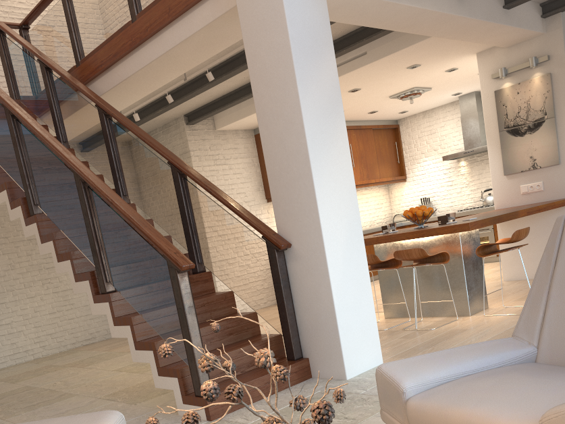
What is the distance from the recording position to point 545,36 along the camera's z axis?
720cm

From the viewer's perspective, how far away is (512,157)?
750 cm

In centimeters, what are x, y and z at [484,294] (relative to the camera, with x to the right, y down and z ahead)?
(204, 82, 596)

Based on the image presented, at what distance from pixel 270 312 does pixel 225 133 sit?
526 centimetres

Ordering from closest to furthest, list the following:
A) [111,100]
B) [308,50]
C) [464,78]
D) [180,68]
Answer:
[308,50], [180,68], [111,100], [464,78]

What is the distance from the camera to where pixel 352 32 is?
6698 millimetres

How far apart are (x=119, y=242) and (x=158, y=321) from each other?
0.67m

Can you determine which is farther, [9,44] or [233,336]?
[9,44]

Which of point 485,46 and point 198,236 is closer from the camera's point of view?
point 198,236

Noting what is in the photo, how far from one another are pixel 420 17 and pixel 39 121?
4.63 m

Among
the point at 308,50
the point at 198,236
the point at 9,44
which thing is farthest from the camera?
the point at 9,44

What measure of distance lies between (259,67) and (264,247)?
4.16ft

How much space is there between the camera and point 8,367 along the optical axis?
7885 millimetres

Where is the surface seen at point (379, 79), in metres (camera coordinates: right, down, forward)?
(1.24, -1.65, 8.11)

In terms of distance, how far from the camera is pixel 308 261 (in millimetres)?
4309

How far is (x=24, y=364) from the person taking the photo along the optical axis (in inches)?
310

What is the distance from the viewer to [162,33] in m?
5.57

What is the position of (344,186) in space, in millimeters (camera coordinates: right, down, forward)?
(449, -173, 4419)

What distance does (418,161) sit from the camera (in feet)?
38.0

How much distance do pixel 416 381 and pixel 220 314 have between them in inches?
109

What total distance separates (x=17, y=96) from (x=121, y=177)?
7.69 feet

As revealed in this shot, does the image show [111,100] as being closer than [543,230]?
Yes

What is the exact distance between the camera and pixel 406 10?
213 inches
